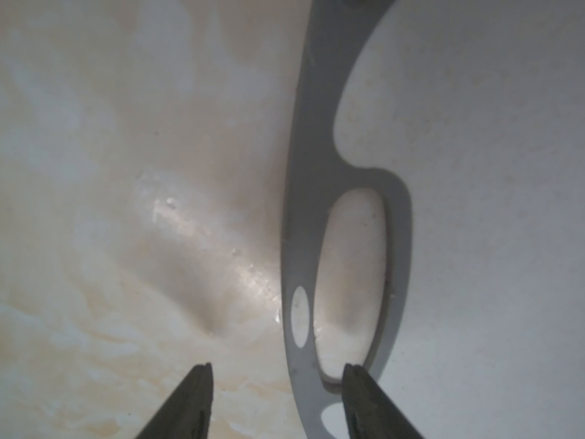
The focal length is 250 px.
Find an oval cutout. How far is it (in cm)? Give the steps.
Location: (353, 253)
Opposite edges: (317, 279), (383, 288)
Apparent size = √((383 - 317)² + (288 - 279)²) = 67 px
Real size ≈ 2.5 cm
Distance from the camera = focal length × real size / apparent size = 250 × 2.5 / 67 = 9.3 cm
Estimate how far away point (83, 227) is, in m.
0.082
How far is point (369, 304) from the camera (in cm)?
9.6
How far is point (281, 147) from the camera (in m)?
0.071
